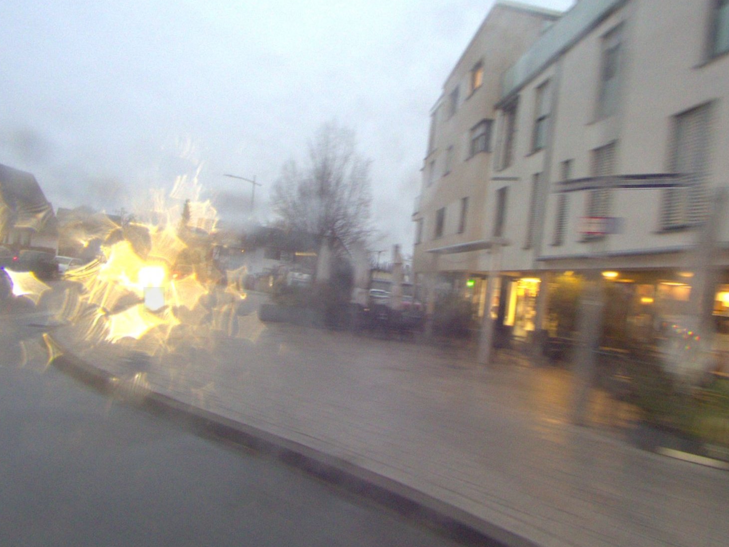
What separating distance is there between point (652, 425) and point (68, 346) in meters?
8.38

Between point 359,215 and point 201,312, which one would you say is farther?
point 359,215

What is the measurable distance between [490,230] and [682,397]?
48.6ft

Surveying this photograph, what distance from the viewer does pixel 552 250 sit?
48.7 ft

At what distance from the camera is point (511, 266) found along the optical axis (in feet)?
58.0

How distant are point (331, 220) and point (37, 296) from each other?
39.8 ft

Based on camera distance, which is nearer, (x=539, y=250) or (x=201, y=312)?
(x=539, y=250)

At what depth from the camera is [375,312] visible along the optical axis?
1476cm

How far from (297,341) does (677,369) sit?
7.94 meters

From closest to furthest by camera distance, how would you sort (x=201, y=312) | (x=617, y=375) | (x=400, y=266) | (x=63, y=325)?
(x=617, y=375) → (x=63, y=325) → (x=400, y=266) → (x=201, y=312)

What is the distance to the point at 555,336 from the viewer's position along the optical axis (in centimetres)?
1585

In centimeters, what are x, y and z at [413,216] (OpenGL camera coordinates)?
(333, 370, -3342)

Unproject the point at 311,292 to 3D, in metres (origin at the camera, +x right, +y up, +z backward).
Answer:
(-1.76, -0.60, -16.53)

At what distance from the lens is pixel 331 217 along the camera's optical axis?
2209 centimetres

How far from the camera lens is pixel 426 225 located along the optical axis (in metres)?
28.6

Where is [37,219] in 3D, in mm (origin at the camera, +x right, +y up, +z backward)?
(-31380, 4958, -47708)

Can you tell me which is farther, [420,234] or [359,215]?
[420,234]

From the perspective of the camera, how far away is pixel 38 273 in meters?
31.0

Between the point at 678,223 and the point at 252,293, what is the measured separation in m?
30.2

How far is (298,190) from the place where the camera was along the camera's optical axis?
2225 centimetres

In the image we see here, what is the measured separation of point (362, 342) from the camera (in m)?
13.4

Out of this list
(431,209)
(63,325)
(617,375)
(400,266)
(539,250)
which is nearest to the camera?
(617,375)

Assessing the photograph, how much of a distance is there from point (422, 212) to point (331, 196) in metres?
10.3
